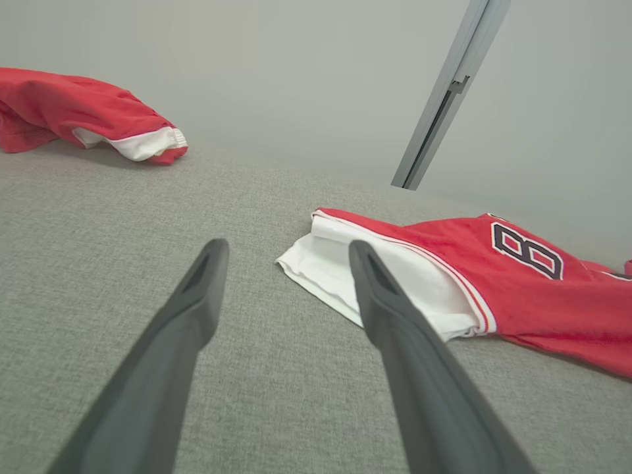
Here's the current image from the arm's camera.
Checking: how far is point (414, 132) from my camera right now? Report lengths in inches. 27.7 inches.
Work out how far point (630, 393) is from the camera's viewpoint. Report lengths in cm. 23.3 centimeters.
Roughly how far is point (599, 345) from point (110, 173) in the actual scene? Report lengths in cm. 43.7 centimeters.
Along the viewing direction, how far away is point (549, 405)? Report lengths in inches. 8.2 inches.
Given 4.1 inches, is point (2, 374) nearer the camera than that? No.
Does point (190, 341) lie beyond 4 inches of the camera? No.
